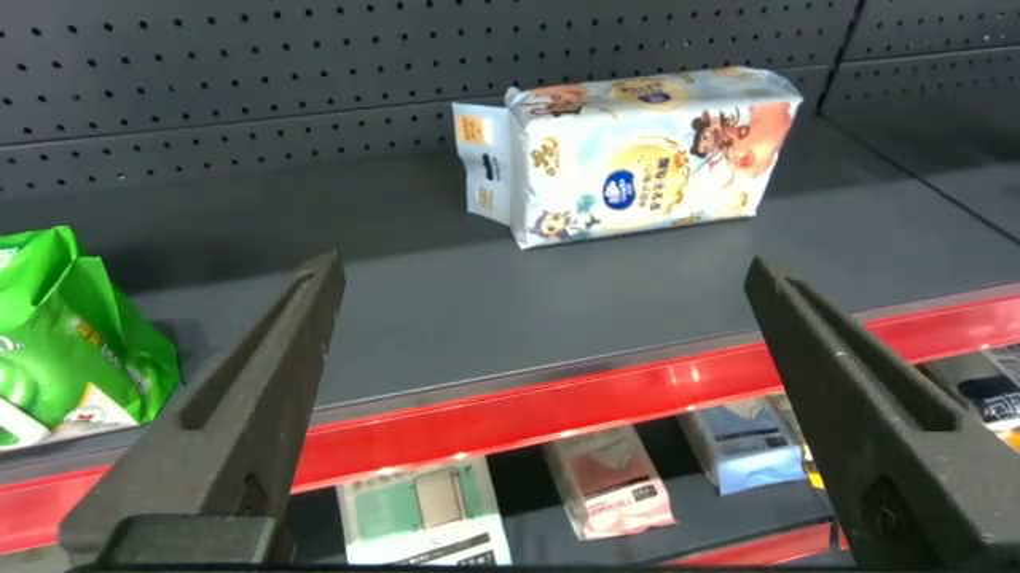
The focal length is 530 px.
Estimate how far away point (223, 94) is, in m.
0.478
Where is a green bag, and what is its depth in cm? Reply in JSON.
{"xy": [90, 374], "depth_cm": 27.5}
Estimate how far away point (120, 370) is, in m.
0.289
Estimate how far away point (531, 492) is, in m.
0.691
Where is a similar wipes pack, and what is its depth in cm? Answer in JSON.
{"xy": [639, 153], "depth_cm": 36.3}
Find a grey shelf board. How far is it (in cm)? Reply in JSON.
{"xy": [475, 317], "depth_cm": 36.1}
